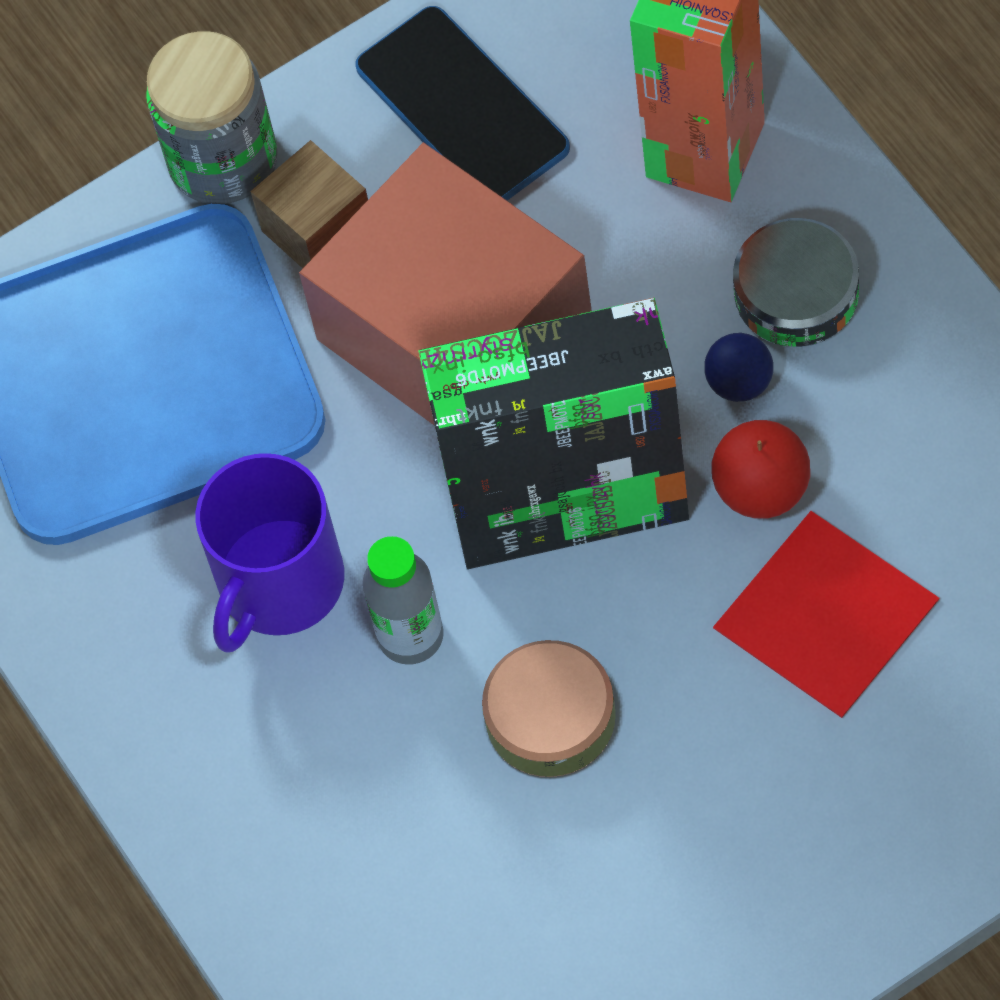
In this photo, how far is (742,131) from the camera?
2.804 m

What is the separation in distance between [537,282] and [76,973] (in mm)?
1121

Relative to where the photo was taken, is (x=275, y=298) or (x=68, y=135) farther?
(x=68, y=135)

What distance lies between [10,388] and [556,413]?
0.453 m

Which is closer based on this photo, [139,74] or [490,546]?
[490,546]

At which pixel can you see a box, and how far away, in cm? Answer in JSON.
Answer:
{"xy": [435, 274], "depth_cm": 272.6}

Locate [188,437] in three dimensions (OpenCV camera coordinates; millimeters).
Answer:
(-212, -42, 2795)

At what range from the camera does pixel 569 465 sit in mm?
2631

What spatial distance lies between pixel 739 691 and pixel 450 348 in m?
0.309

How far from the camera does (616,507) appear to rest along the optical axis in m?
2.700

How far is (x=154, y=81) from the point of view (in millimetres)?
2790

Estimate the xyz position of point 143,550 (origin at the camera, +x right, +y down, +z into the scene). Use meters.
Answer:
(-0.240, 0.034, 2.764)

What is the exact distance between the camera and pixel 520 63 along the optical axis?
2905 millimetres

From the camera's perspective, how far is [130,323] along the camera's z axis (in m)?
2.837

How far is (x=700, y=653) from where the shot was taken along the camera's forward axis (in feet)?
8.850

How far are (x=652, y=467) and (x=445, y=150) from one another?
0.336 metres

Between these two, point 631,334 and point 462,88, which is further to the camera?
point 462,88

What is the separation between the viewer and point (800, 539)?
272.4cm

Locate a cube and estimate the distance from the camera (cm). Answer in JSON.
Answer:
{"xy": [306, 202], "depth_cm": 280.6}
